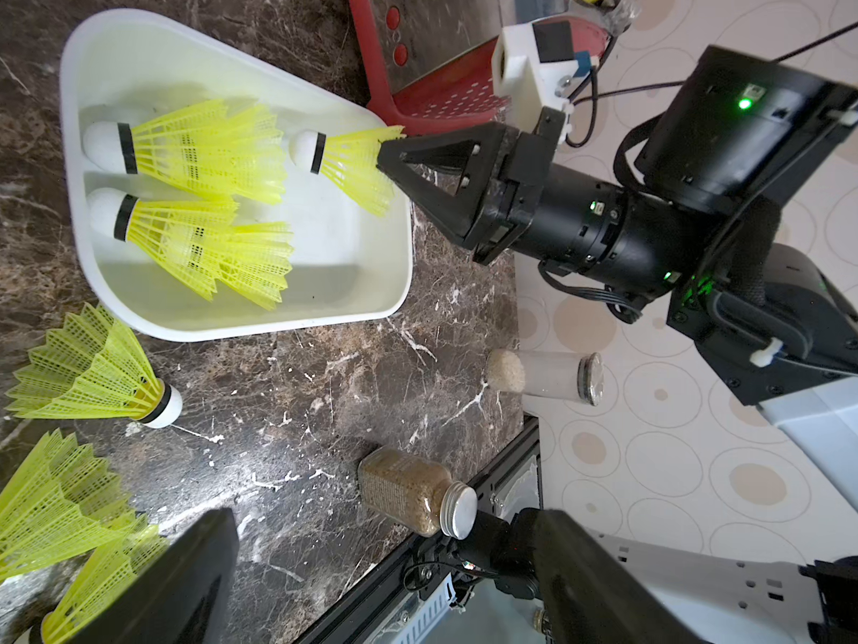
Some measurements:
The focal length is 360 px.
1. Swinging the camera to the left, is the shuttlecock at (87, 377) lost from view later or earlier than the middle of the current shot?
Later
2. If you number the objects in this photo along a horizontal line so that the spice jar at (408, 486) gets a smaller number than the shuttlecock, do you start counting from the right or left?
Right
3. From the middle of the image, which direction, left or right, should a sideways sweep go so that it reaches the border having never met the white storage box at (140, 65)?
Right
